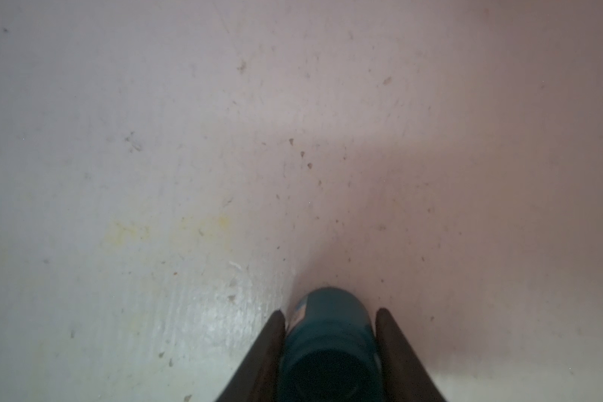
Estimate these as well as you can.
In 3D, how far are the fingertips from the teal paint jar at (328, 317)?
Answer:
1.9 cm
